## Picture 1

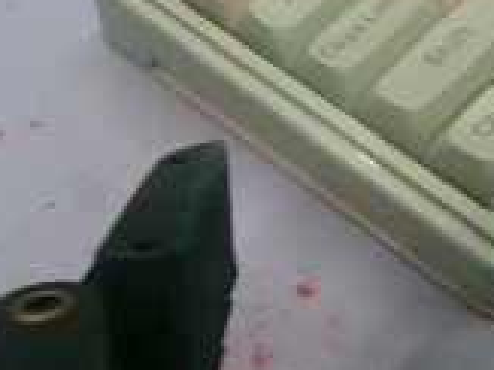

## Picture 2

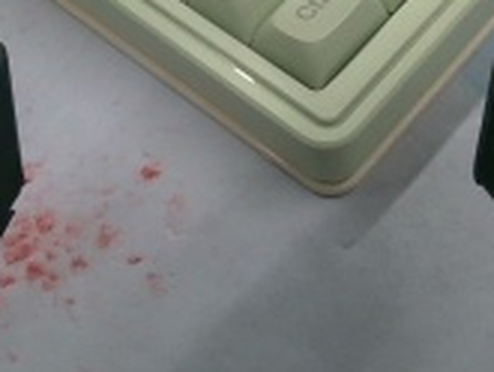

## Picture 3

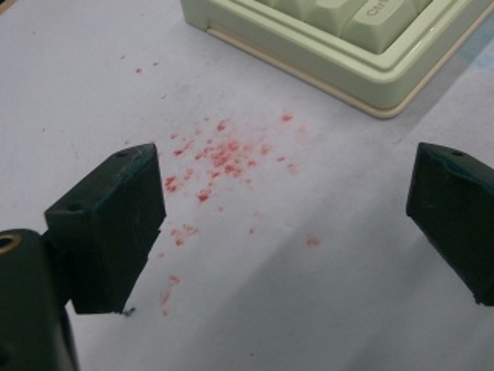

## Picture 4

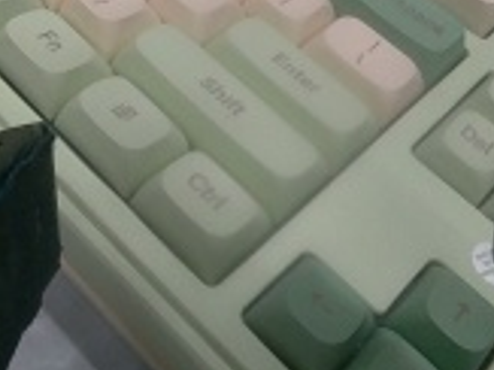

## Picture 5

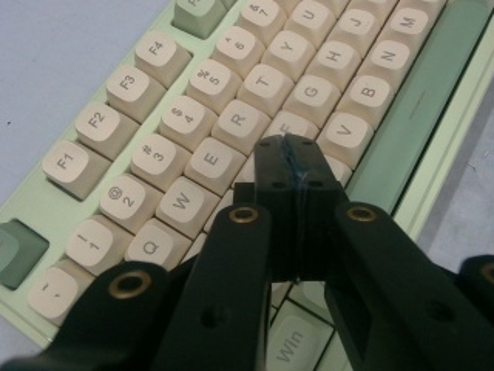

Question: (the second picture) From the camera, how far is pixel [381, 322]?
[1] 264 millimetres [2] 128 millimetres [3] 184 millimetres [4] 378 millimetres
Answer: [2] 128 millimetres

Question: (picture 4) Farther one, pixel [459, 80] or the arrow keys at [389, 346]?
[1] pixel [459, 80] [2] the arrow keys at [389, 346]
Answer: [1] pixel [459, 80]

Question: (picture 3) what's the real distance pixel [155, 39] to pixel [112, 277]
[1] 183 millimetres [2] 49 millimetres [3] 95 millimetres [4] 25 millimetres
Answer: [1] 183 millimetres

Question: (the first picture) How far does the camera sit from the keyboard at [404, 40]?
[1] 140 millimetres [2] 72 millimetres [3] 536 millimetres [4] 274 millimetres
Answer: [1] 140 millimetres

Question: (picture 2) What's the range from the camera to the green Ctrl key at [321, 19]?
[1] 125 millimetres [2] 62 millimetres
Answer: [1] 125 millimetres

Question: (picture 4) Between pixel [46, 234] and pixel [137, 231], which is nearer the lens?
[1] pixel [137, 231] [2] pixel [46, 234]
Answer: [2] pixel [46, 234]

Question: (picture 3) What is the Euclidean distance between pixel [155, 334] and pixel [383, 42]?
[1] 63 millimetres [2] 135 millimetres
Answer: [2] 135 millimetres

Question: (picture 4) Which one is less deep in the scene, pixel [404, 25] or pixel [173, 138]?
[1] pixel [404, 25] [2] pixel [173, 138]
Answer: [2] pixel [173, 138]

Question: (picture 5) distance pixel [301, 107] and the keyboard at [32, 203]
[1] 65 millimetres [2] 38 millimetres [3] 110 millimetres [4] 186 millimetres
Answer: [3] 110 millimetres

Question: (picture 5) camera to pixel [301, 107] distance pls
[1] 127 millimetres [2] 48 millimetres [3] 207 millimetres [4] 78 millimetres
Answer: [1] 127 millimetres

